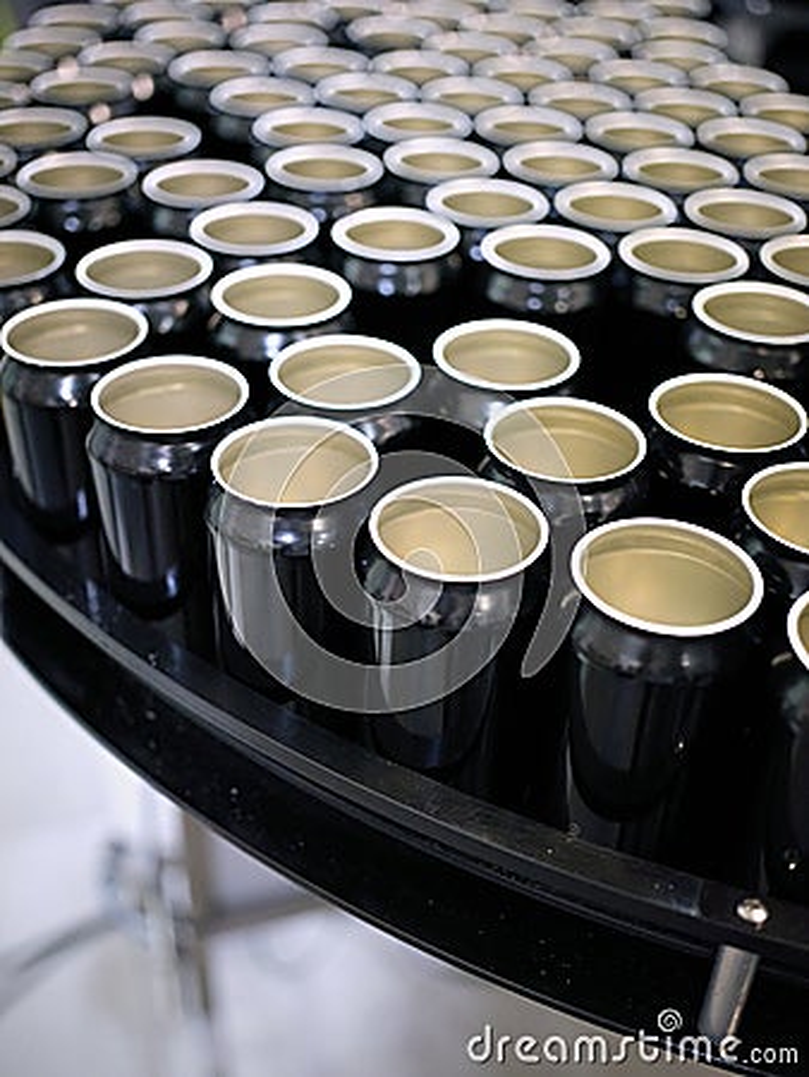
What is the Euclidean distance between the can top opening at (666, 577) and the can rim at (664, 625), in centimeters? 5 cm
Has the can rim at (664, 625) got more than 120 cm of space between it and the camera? No
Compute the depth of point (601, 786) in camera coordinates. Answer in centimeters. It's about 57 cm away.
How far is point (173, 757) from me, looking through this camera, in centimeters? Point (173, 757) sits about 64 cm away.
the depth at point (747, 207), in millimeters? The camera is 772 mm from point (747, 207).
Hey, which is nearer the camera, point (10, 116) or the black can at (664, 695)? That's the black can at (664, 695).
